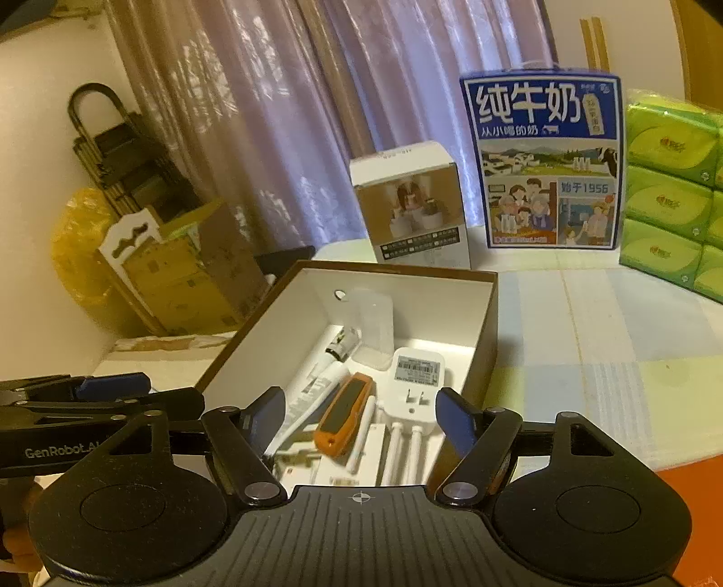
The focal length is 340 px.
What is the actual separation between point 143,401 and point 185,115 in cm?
171.3

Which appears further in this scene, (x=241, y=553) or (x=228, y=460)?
(x=228, y=460)

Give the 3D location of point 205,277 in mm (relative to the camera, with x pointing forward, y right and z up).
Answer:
(994, -503, 110)

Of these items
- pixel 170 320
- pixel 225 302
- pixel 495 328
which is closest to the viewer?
pixel 495 328

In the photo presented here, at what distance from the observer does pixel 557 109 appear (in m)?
0.328

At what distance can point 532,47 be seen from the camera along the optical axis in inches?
32.73

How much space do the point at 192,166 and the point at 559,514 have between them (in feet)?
6.292

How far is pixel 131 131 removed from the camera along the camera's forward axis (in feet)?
4.169

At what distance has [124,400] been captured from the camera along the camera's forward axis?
0.453ft

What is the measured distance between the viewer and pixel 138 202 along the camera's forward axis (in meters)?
1.307

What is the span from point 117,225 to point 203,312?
550 millimetres

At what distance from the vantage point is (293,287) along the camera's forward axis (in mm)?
418

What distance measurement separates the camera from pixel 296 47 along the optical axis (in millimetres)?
1018

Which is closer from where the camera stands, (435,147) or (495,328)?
(495,328)

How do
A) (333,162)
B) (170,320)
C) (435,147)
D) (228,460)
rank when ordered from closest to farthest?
(228,460), (435,147), (170,320), (333,162)

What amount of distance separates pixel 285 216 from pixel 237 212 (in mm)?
274

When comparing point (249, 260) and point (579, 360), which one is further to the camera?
point (249, 260)

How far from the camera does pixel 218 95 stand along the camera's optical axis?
120.1 centimetres

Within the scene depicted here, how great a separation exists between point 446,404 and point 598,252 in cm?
48.4

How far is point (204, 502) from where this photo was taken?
0.050m

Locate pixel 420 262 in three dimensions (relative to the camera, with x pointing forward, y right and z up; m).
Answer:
(0.468, 0.082, 0.071)

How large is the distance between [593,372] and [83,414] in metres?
0.432

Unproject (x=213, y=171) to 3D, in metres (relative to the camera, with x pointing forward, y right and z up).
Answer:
(1.493, -0.762, 0.714)
